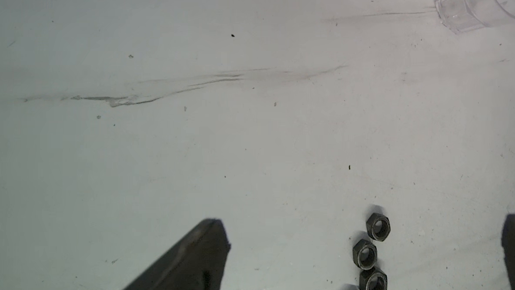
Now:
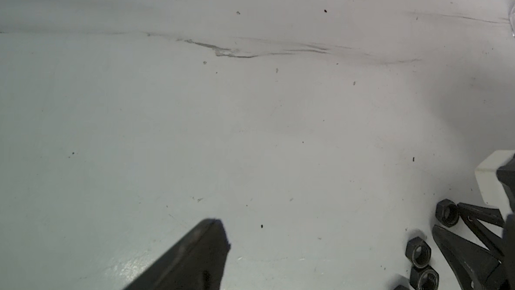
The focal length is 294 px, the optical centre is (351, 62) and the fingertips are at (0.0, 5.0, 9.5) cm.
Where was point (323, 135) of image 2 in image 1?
[246, 164]
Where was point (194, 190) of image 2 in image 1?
[107, 254]
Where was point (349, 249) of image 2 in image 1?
[290, 272]
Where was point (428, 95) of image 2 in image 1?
[358, 99]
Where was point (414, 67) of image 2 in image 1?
[340, 75]
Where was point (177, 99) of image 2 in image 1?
[71, 162]
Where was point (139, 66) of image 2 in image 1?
[20, 136]
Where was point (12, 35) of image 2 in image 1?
out of view
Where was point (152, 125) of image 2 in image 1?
[45, 196]
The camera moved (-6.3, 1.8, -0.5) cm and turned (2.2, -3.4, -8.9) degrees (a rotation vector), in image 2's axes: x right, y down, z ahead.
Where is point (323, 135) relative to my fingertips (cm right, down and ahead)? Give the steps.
Same point in image 1: (246, 164)
Lens distortion: small
Without the rotation = (246, 164) rotated by (-2.2, 3.4, 8.9) degrees = (249, 158)
Disparity in x = 249 - 323 = -74 px
Pixels from centre = 249 - 351 = -102 px
Depth = (focal length * move right - pixels from centre * move ahead) / disparity = (294 * (-6.3) - (-102) * (-0.5)) / (-74) = (-1852.2 - 51) / (-74) = -1903.2 / (-74) = 25.7 cm
Right of the camera: about -2.5 cm
Down from the camera: about 6.0 cm
Offset = (right, down, depth) - fingertips = (-2.5, 6.0, 25.7) - (0.0, 5.0, 9.5) = (-2.5, 1.0, 16.2) cm
Would the fingertips close on that exact spot? no
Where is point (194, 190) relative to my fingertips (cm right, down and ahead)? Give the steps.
Same point in image 1: (107, 254)
Lens distortion: small
Without the rotation = (107, 254) rotated by (-2.2, 3.4, 8.9) degrees = (104, 222)
Disparity in x = 104 - 194 = -90 px
Pixels from centre = 104 - 351 = -247 px
Depth = (focal length * move right - pixels from centre * move ahead) / disparity = (294 * (-6.3) - (-247) * (-0.5)) / (-90) = (-1852.2 - 123.5) / (-90) = -1975.7 / (-90) = 22.0 cm
Right of the camera: about -11.9 cm
Down from the camera: about 9.0 cm
Offset = (right, down, depth) - fingertips = (-11.9, 9.0, 22.0) - (0.0, 5.0, 9.5) = (-11.9, 4.0, 12.5) cm
Would the fingertips close on that exact spot? no
